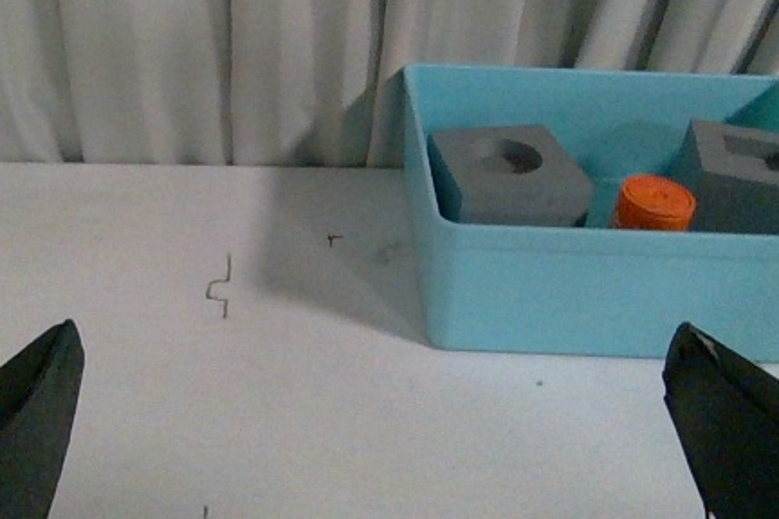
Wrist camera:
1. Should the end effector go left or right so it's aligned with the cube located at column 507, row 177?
right
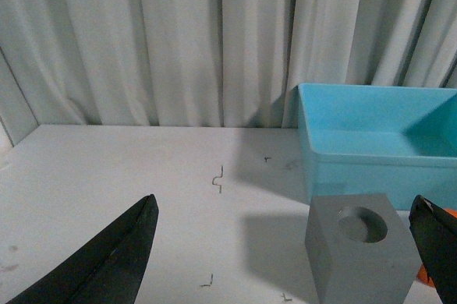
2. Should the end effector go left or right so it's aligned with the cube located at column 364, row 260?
right
